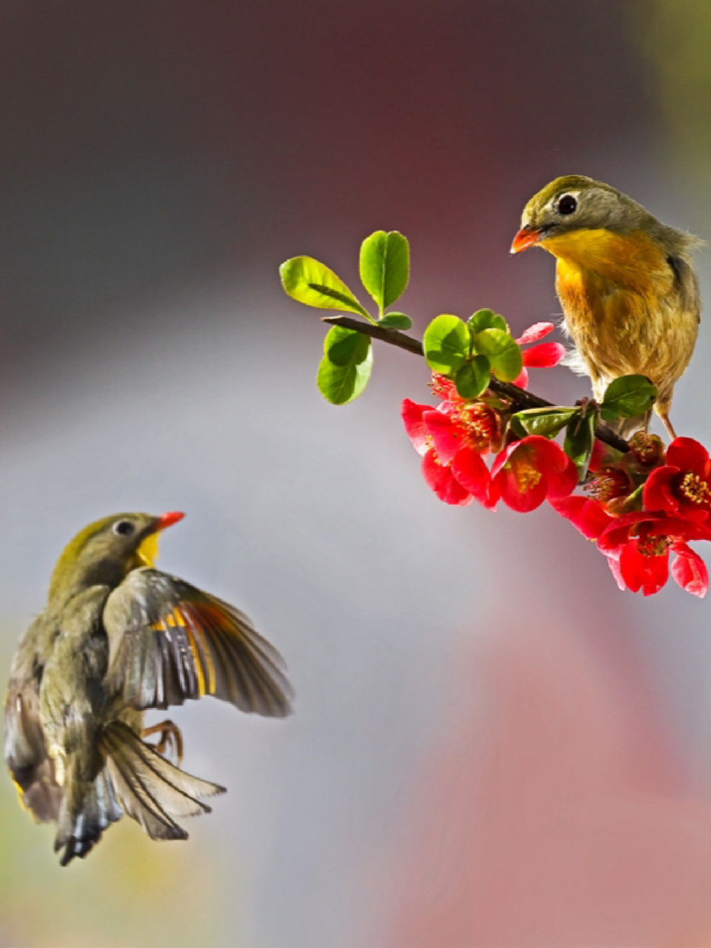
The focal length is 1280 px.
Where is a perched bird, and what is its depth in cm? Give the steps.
Position in the image: (617, 284)
Endpoints: (566, 176), (672, 436)
Span in the image = sqrt((672 - 566)**2 + (436 - 176)**2) = 281 px
Real span ~ 9.1 cm
Distance from the camera = focal length * real span / span in the image = 1280 * 9.1 / 281 = 41.5 cm
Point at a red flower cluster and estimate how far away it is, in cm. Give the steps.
Position in the image: (481, 436)
Endpoints: (404, 419), (575, 470)
Span in the image = sqrt((575 - 404)**2 + (470 - 419)**2) = 178 px
Real span ~ 4.2 cm
Distance from the camera = focal length * real span / span in the image = 1280 * 4.2 / 178 = 30.2 cm
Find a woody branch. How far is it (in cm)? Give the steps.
Position in the image: (495, 384)
Endpoints: (324, 315), (629, 446)
Span in the image = sqrt((629 - 324)**2 + (446 - 315)**2) = 332 px
Real span ~ 7.6 cm
Distance from the camera = focal length * real span / span in the image = 1280 * 7.6 / 332 = 29.3 cm
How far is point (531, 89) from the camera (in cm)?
61.3
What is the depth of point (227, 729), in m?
0.60
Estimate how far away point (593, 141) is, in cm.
61.4
